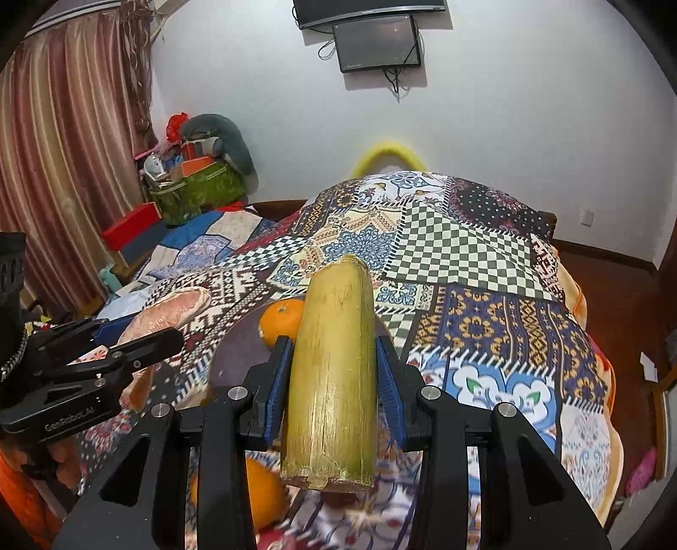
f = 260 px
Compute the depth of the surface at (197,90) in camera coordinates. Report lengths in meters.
1.280 m
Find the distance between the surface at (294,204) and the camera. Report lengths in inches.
36.3 in
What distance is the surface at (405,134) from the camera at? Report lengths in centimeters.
113.9 cm
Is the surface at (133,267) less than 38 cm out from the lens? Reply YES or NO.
NO
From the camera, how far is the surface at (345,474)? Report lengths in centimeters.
6.4 cm
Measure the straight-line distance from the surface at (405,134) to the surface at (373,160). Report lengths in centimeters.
23.0 cm
